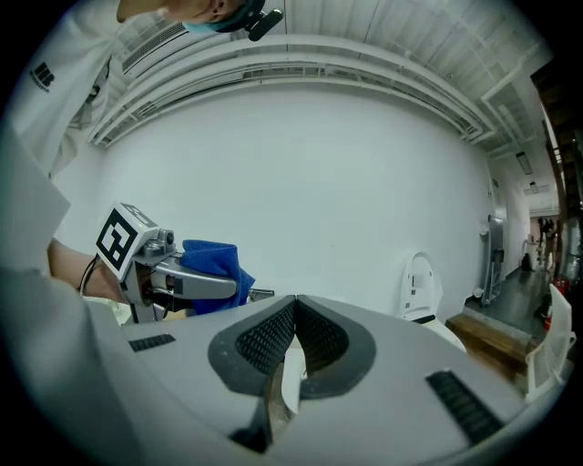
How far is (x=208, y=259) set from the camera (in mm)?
157

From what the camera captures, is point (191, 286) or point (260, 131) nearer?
point (191, 286)

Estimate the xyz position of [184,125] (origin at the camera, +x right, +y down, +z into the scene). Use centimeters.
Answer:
(-123.8, -118.9, 108.3)

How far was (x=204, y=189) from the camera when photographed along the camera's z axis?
40.58 inches

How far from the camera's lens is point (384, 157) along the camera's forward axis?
0.997 m

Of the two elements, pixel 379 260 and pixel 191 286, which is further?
pixel 379 260

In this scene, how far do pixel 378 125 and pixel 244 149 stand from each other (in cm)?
128.6

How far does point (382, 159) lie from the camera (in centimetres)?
99.6

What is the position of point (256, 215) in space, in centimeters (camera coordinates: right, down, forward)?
(-27.6, -10.6, 100.2)

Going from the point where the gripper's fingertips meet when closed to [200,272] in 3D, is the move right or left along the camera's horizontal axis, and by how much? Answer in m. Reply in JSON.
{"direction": "left", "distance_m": 0.110}

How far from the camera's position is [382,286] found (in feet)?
3.100

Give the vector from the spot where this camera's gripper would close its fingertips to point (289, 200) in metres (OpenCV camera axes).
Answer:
(-0.023, -0.266, 0.893)

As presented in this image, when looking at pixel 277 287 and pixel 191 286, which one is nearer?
pixel 191 286

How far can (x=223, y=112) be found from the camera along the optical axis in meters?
1.067

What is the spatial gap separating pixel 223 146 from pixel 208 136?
260 millimetres

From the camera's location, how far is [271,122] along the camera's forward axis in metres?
1.040

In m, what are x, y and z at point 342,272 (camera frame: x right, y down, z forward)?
(0.368, 0.321, 0.959)

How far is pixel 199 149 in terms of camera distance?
1054 mm

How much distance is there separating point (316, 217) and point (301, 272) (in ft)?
1.359

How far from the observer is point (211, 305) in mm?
151

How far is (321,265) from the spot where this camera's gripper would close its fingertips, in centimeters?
90.9

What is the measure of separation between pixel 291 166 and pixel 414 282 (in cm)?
137.0

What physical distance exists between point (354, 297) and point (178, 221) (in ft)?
5.326

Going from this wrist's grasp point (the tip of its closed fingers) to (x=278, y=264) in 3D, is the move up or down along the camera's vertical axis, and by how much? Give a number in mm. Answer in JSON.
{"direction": "down", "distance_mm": 203}

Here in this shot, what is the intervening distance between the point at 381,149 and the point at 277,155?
921 mm
